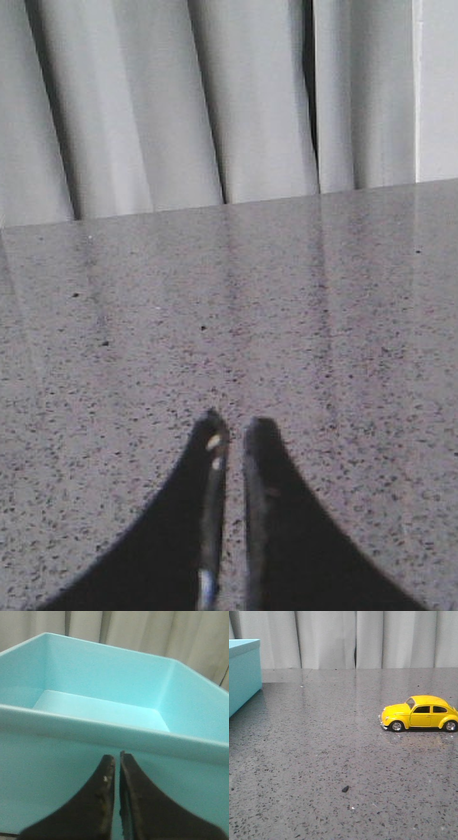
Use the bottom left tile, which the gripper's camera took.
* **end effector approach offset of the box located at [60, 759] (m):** 0.024
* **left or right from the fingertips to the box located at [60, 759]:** left
